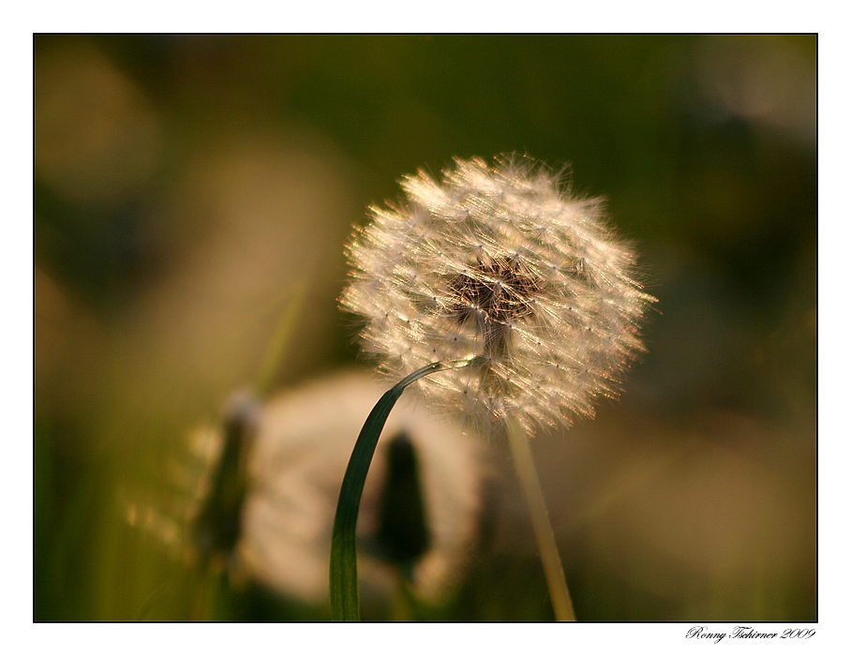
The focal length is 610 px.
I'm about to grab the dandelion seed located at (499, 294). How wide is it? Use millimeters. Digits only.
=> 46
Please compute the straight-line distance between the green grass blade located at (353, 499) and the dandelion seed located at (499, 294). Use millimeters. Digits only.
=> 36
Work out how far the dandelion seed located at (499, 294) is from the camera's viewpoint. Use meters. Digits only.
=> 0.089
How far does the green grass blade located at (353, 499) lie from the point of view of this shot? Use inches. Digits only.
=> 2.8
